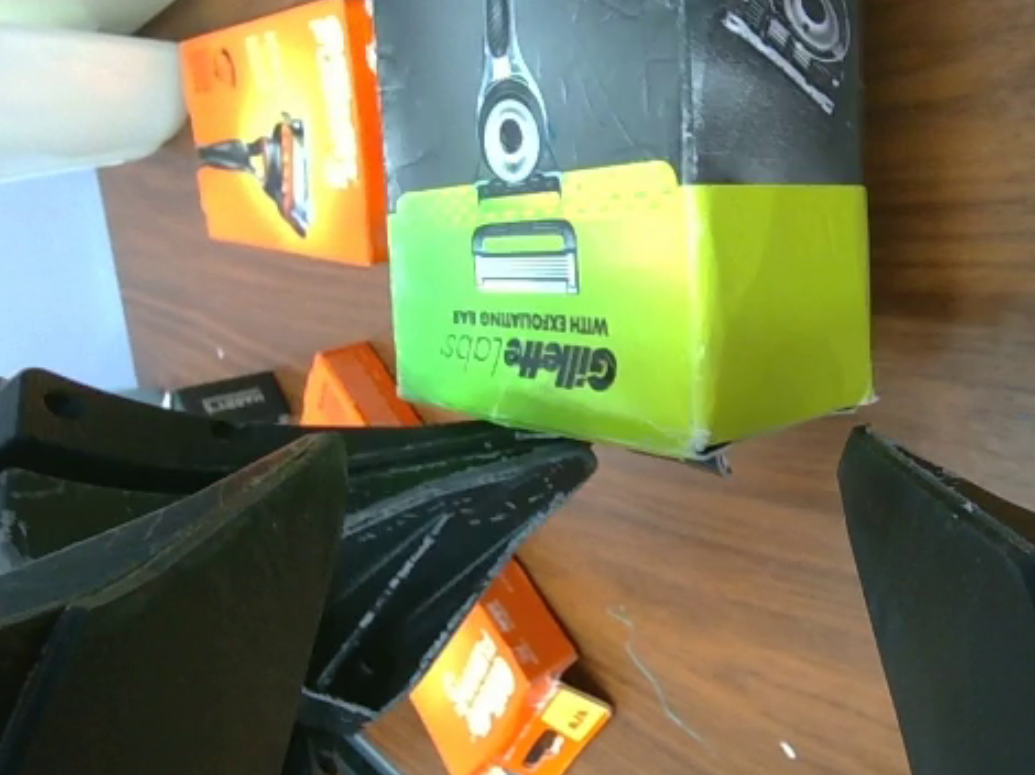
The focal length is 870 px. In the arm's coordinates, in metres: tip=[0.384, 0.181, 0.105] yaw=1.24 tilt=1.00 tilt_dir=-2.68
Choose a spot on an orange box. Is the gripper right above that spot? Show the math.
Orange box: at (280, 89)
Where the gripper would land: (874, 358)
Error right in the picture: about -0.263 m
Error up in the picture: about 0.070 m
Picture right, in the arm's axes = (cos(yaw), sin(yaw)) = (cos(1.24), sin(1.24)) = (0.325, 0.946)
Picture up, in the arm's axes = (-sin(yaw), cos(yaw)) = (-0.946, 0.325)
Move = error right * picture right + error up * picture up = -0.263 * (0.325, 0.946) + 0.070 * (-0.946, 0.325) = (-0.152, -0.226) m
Goal = tip + move = (0.384, 0.181) + (-0.152, -0.226) = (0.232, -0.045) m
Distance to move = sqrt((-0.152)^2 + (-0.226)^2) = 0.272 m
Lined up (within 0.02 m)? 0.272 >= 0.02, so no
